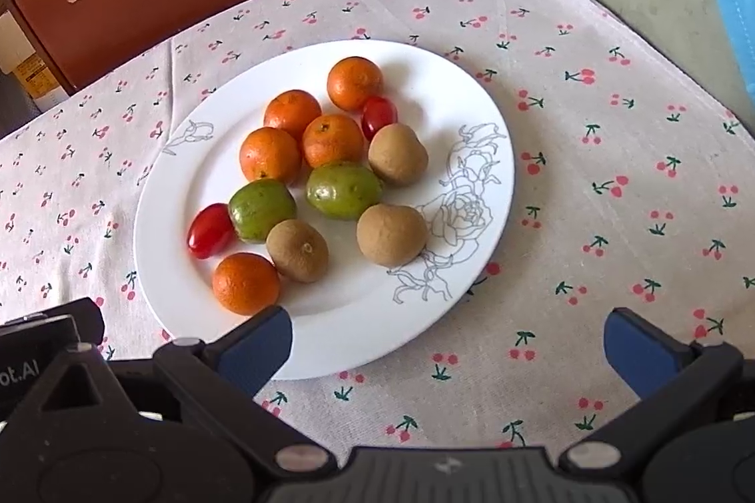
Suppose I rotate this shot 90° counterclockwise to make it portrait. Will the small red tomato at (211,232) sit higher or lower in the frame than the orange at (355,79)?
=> lower
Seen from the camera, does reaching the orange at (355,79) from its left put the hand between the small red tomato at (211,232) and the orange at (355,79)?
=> yes
